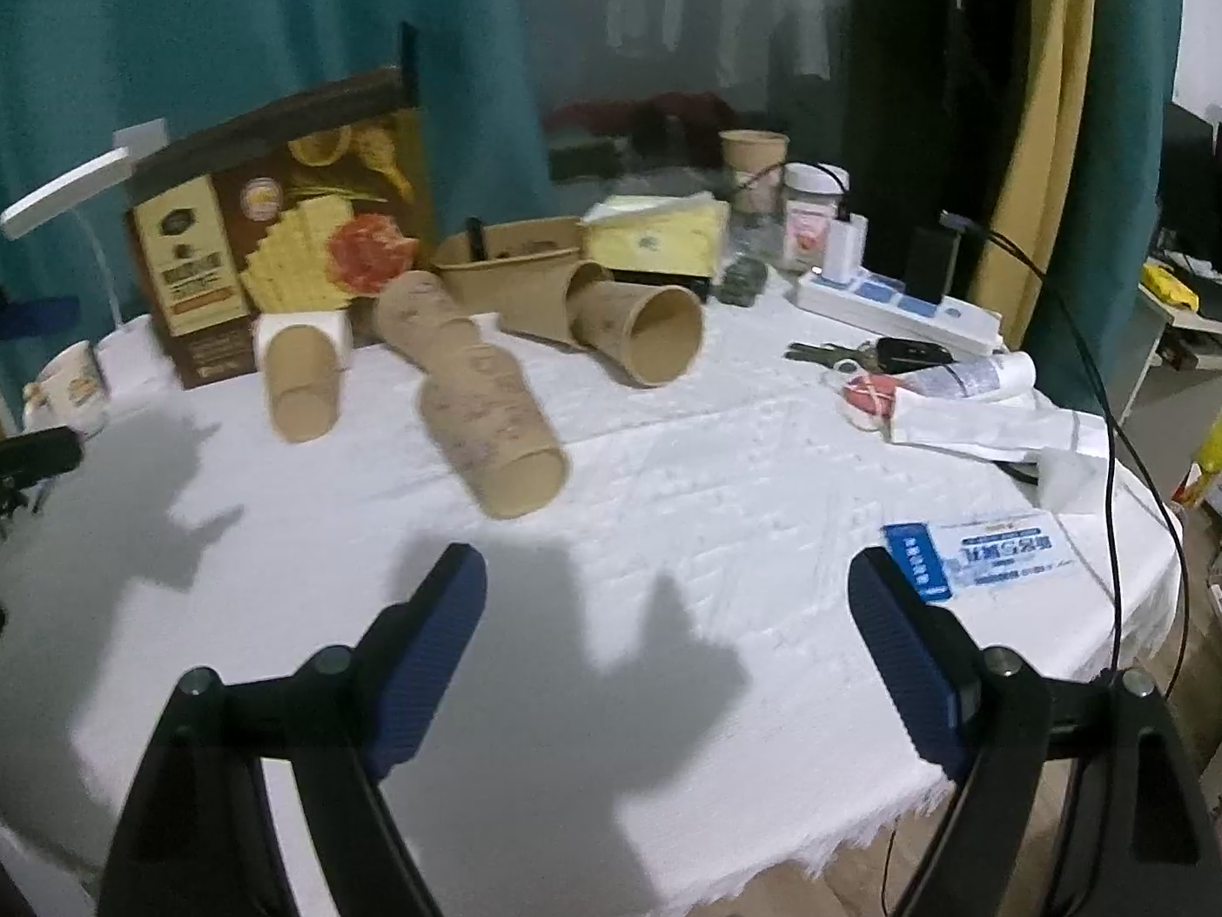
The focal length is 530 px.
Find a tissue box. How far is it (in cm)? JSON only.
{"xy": [656, 235], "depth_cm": 45.7}
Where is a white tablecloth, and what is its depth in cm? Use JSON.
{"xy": [700, 483], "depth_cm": 31.3}
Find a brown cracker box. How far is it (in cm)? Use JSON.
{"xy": [282, 239], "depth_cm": 38.3}
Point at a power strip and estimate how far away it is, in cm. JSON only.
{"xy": [900, 309], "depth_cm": 42.7}
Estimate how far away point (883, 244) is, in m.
1.028
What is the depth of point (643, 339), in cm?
39.9
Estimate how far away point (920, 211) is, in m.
0.915
